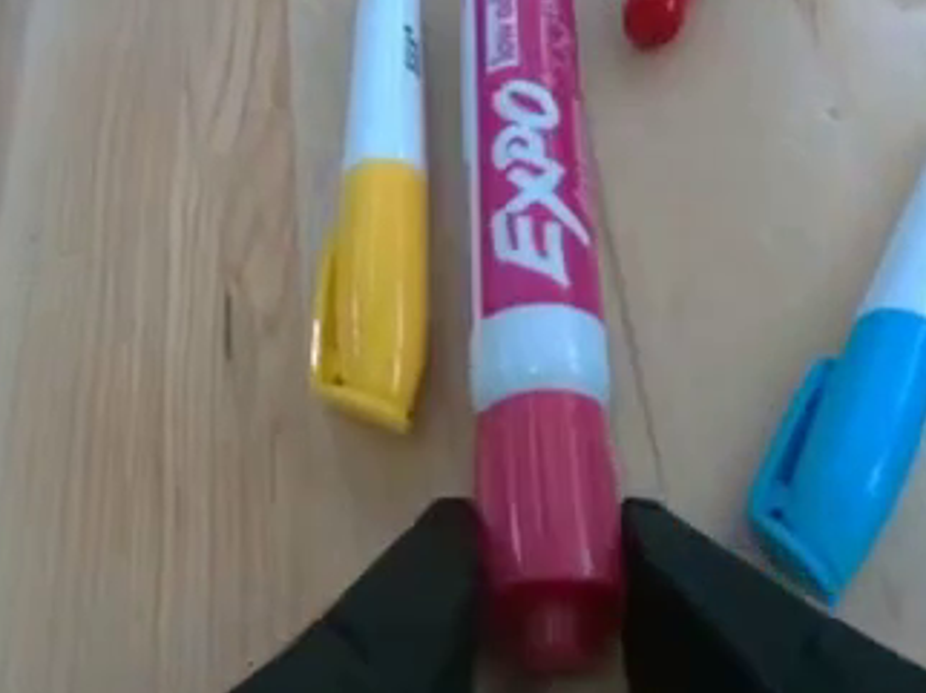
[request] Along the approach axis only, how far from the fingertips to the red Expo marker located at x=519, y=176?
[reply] The axial distance from the jaws to the red Expo marker located at x=519, y=176 is 1 inch.
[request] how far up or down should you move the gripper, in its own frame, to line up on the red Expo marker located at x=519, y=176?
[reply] The up/down move of the end effector in its own frame that lines it up with the red Expo marker located at x=519, y=176 is 40 mm up.
